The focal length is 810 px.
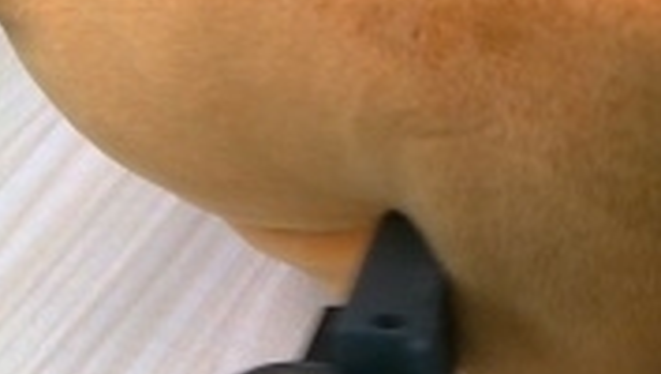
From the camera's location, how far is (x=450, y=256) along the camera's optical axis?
0.275 feet

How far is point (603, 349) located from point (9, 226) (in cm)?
16.2

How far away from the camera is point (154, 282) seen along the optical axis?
175mm

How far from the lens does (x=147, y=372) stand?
16.0cm

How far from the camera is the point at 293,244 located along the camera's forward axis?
11.3 centimetres

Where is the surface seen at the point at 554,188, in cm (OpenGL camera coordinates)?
(2.1, 0.0, -7.2)

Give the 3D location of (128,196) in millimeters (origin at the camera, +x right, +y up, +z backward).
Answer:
(-44, -2, -198)

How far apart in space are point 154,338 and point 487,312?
0.095 metres

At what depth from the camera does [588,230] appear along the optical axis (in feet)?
0.239

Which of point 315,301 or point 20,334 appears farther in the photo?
point 20,334

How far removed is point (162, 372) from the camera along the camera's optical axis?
0.159 m

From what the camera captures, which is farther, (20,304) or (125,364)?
(20,304)

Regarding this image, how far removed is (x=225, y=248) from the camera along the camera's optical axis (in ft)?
0.569

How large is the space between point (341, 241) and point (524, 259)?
0.032m

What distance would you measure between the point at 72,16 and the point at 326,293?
0.243 ft

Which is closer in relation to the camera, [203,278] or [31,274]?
[203,278]

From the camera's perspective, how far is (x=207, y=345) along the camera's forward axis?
0.158 metres
